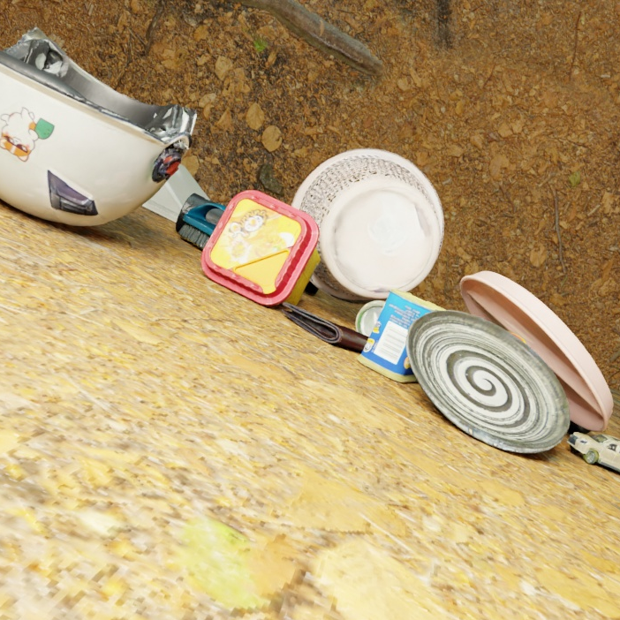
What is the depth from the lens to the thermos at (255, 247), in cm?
129.7
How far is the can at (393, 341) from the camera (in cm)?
85.8
